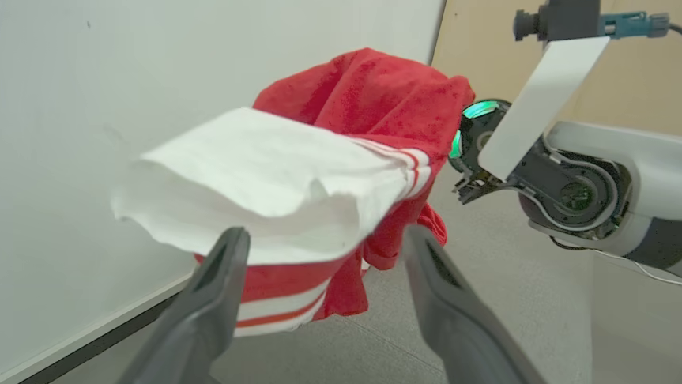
Please tell me the depth of the surface at (546, 361) as seen from the camera. 45.4 centimetres
The surface at (96, 196) — depth? 62.6 centimetres
What's the camera depth reading for the surface at (45, 344)? 60.8 centimetres
The surface at (6, 35) and the surface at (66, 272): which one is nearer to the camera? the surface at (6, 35)
i need the depth for the surface at (680, 310) 118.2 centimetres
Calculate the distance from the surface at (66, 272) to the surface at (546, 361). 72.7 centimetres
